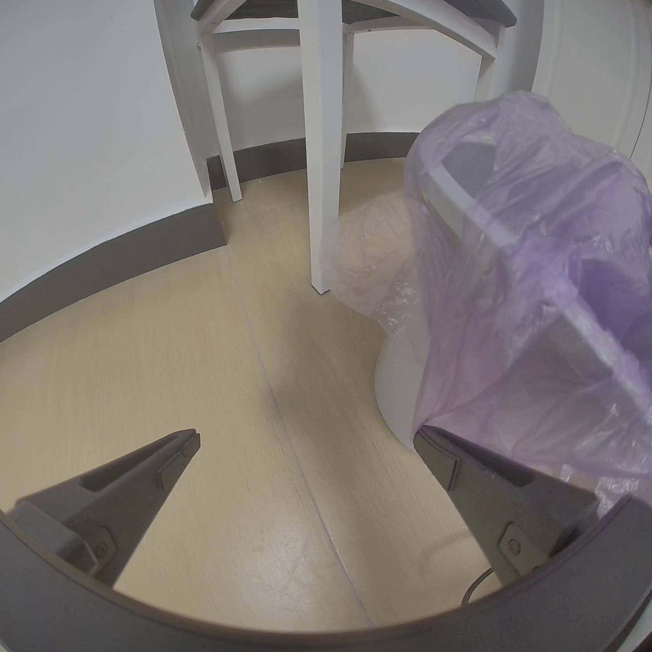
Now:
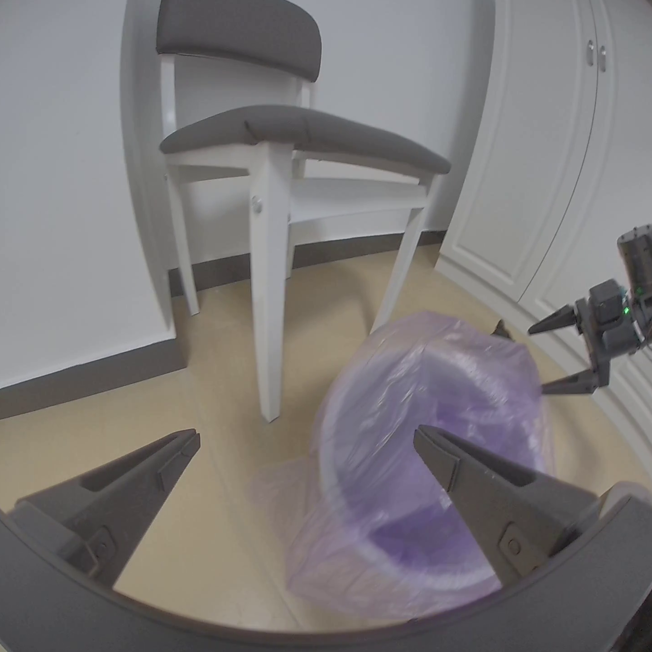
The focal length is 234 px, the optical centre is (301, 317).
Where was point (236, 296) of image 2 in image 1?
[284, 184]
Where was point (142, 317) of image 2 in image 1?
[176, 177]
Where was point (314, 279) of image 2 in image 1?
[371, 174]
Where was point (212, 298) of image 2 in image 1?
[257, 187]
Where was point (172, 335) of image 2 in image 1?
[209, 200]
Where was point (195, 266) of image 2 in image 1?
[237, 152]
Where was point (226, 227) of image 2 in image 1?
[269, 109]
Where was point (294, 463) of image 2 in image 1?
[350, 341]
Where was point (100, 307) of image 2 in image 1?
[129, 166]
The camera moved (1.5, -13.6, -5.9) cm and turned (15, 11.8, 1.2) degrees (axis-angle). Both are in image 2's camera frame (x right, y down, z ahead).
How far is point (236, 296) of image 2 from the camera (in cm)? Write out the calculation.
In image 1: (284, 184)
Lens distortion: too large to triangulate
Depth by eye ≈ 69.2 cm
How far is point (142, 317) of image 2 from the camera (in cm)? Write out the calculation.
In image 1: (176, 177)
Lens distortion: too large to triangulate
Depth by eye ≈ 37.1 cm
